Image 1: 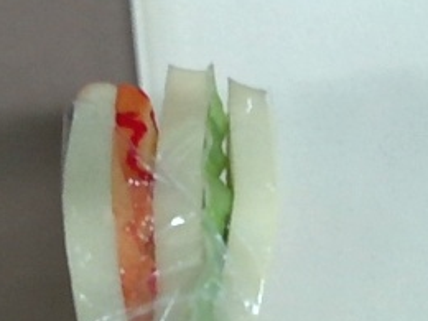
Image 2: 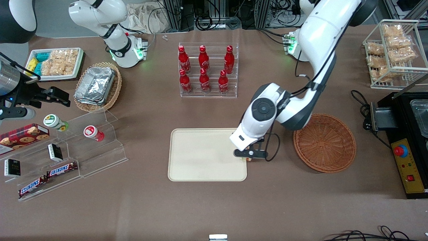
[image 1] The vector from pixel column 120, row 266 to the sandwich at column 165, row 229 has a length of 0.013 m.
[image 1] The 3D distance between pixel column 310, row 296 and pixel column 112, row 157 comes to 0.168 m.
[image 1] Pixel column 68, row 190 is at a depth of 0.152 m.
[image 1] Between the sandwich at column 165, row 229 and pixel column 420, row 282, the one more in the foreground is the sandwich at column 165, row 229.
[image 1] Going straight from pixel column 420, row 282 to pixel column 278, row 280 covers 0.067 m.
